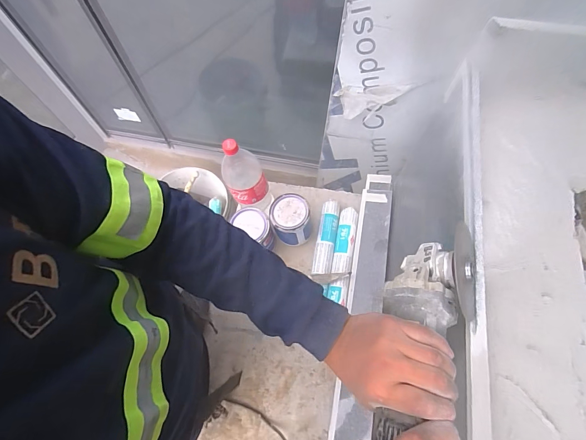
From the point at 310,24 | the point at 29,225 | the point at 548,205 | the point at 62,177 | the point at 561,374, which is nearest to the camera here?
the point at 29,225

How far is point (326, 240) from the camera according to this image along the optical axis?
849 mm

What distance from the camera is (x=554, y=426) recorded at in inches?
13.85

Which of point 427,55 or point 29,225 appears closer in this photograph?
point 29,225

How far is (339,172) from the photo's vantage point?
1.155m

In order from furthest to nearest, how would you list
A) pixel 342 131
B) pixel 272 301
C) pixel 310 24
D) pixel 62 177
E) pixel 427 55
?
pixel 310 24 → pixel 342 131 → pixel 427 55 → pixel 272 301 → pixel 62 177

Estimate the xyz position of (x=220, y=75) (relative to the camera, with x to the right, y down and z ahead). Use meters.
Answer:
(-0.346, -0.685, 1.537)

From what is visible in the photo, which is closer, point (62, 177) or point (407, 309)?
point (62, 177)

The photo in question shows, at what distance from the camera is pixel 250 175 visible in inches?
32.00

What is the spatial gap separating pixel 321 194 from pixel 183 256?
2.136ft

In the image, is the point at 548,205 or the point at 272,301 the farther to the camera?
the point at 548,205

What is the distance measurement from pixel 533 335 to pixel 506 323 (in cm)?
3.3

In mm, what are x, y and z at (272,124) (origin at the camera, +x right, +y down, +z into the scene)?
(-98, -454, 1542)

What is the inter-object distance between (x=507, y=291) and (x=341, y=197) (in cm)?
55.4

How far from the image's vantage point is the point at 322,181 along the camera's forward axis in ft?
3.981

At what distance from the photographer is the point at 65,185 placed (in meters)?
0.248

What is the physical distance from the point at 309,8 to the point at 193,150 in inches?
27.55

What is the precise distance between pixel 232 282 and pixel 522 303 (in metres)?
0.361

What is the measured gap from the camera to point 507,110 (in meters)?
0.524

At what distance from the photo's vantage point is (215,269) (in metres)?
0.332

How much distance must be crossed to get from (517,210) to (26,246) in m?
0.556

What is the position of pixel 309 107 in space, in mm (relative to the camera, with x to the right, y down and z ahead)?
(70, -487, 1406)

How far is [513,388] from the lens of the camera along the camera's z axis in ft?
1.212
